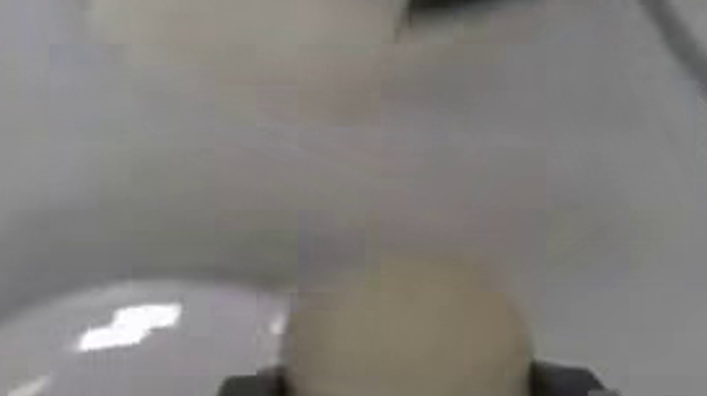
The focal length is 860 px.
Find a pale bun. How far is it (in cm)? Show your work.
Position in the image: (407, 348)
Edge pixels: (283, 358), (529, 358)
Apparent size = 529 − 283 = 246 px
Actual size ≈ 6.6 cm
Depth = focal length × actual size / apparent size = 860 × 6.6 / 246 = 23.1 cm
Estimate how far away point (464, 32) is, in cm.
44.5
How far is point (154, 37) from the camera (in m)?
0.23
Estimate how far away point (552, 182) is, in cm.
44.4
